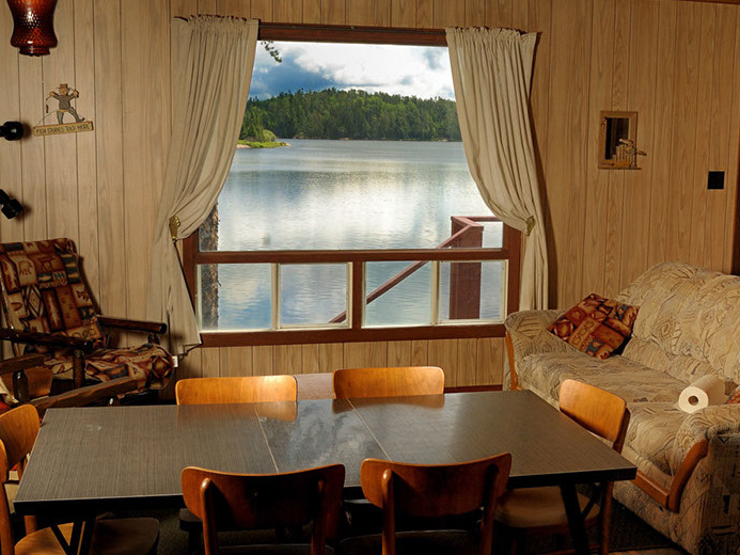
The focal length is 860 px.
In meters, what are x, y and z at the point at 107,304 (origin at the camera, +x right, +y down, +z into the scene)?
(-1.61, 0.17, 5.27)

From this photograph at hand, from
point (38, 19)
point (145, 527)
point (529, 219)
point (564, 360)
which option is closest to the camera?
point (145, 527)

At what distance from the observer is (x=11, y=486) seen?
2968mm

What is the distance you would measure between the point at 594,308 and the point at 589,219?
1000mm

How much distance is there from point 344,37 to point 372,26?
0.62ft

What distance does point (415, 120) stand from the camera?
5.66 meters

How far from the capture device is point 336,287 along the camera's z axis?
554 centimetres

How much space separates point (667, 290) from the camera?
15.4 ft

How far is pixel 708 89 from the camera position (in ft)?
19.3

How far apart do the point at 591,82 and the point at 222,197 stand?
2537mm

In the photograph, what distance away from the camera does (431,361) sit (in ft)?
18.5

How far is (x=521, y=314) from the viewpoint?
5.16 m

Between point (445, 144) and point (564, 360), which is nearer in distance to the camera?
point (564, 360)

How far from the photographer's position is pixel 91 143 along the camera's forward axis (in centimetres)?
513

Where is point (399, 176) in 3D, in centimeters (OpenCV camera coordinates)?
(20, -66, 565)

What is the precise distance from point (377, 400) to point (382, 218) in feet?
8.78

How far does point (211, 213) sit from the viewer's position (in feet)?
17.6

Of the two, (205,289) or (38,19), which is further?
(205,289)

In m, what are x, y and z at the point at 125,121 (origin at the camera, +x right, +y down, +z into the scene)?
(-1.46, -0.94, 5.15)

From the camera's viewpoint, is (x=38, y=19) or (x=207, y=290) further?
(x=207, y=290)

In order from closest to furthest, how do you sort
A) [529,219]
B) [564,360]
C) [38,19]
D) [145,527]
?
[145,527] → [38,19] → [564,360] → [529,219]

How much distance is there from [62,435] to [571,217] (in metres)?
4.02

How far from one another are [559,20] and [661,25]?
742mm
